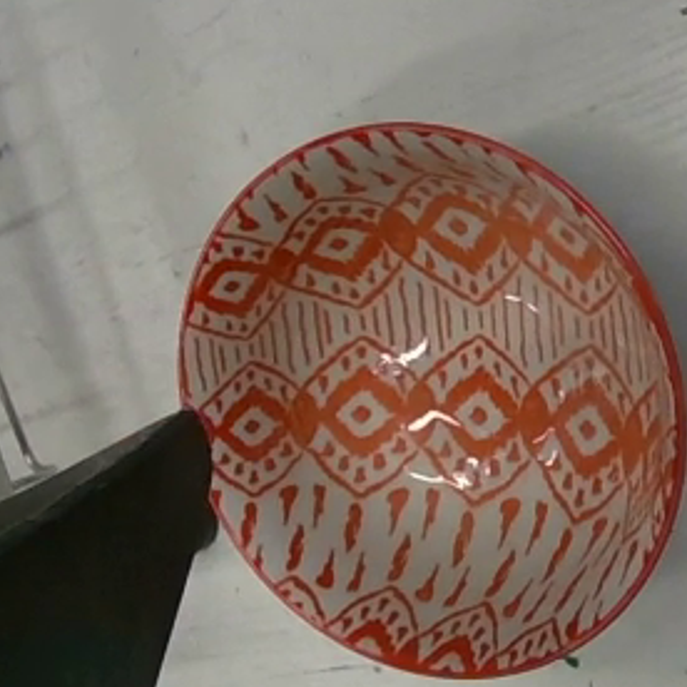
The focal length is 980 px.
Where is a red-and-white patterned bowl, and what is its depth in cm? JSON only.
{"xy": [429, 372], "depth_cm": 24.8}
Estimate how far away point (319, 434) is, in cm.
24.3
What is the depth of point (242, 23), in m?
0.266
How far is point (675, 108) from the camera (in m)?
0.221
